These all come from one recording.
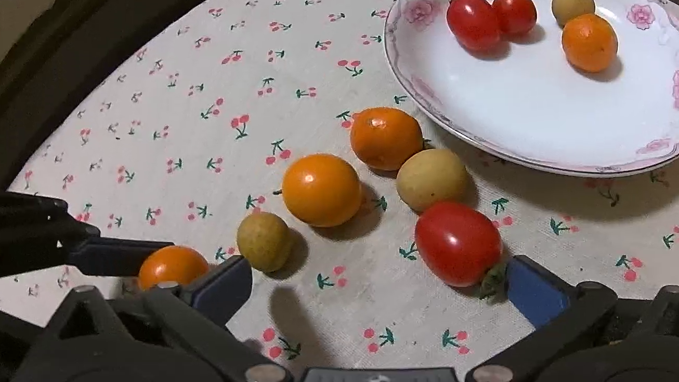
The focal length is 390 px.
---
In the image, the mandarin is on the right.
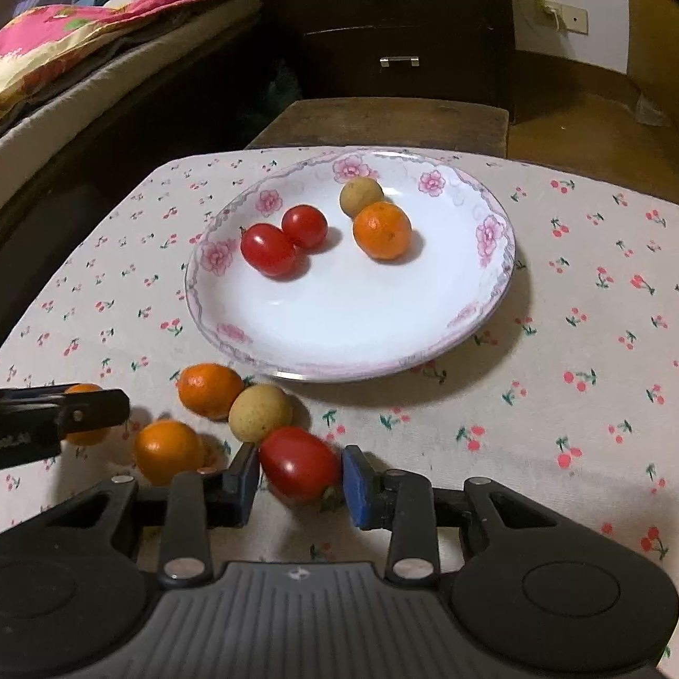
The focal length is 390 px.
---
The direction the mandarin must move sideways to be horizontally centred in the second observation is right.
